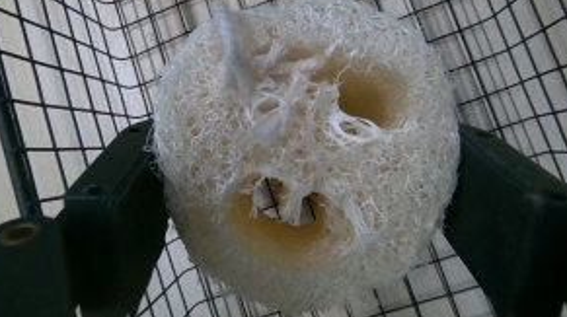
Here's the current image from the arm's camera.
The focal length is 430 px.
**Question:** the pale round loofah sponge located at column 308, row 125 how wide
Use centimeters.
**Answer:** Maybe 5.6 cm.

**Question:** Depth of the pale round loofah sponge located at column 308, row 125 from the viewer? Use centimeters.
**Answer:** Somewhere near 7.6 cm.

